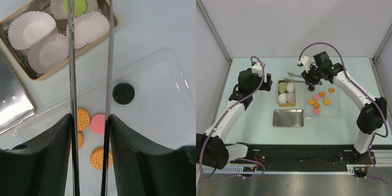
Q1. Should the TCP slide left or right to align with the green cookie at (76,6)?
A) left
B) right
A1. A

Q2. Estimate the distance between the camera and the green cookie at (76,6).
A) 0.095 metres
B) 0.171 metres
C) 0.308 metres
D) 0.553 metres
A2. C

